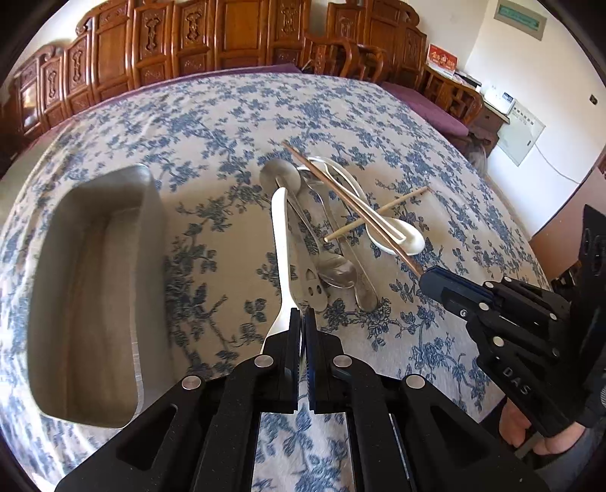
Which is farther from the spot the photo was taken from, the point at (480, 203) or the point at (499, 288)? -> The point at (480, 203).
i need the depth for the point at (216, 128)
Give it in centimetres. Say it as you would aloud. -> Thirty centimetres.
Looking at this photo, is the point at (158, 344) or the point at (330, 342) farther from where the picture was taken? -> The point at (158, 344).
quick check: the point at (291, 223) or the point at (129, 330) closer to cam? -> The point at (129, 330).
